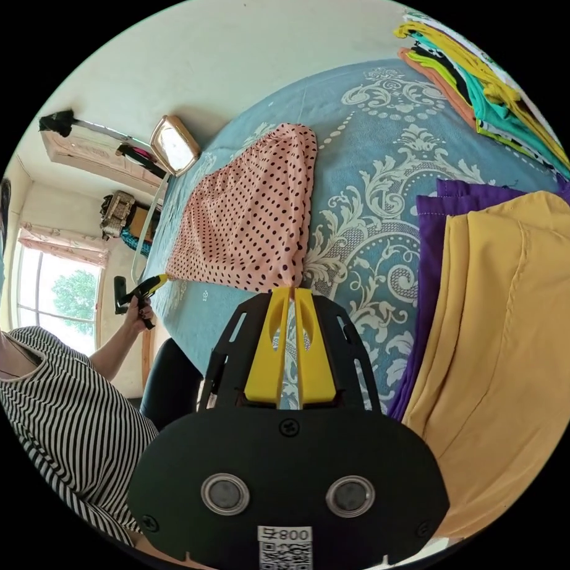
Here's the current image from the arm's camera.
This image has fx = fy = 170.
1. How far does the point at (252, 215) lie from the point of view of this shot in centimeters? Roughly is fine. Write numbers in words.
Twenty-nine centimetres.
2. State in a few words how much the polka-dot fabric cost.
Can't tell from the photo
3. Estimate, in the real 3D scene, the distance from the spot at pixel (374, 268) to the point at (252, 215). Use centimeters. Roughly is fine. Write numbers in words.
Twenty-two centimetres.
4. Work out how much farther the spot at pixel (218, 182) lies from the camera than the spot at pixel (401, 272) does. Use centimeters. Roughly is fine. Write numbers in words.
Twenty-nine centimetres.
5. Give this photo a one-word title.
Laundry
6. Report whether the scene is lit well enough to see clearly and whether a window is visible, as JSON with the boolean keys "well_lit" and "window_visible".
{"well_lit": true, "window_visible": true}
